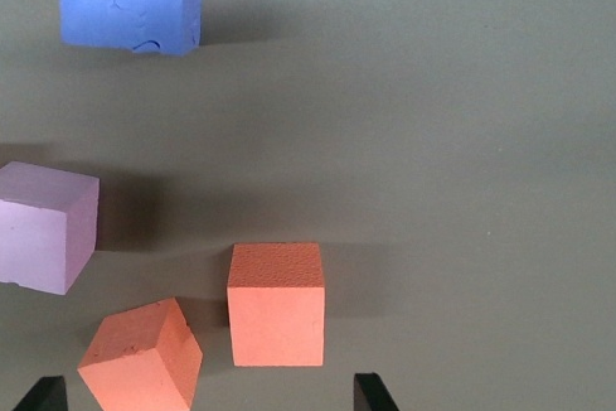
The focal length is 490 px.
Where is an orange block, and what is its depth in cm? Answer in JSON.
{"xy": [141, 364], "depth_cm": 32.7}
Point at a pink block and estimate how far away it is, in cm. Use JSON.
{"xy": [34, 213], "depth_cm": 28.5}
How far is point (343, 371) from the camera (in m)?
0.392
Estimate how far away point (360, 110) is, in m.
0.307
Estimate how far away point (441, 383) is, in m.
0.391
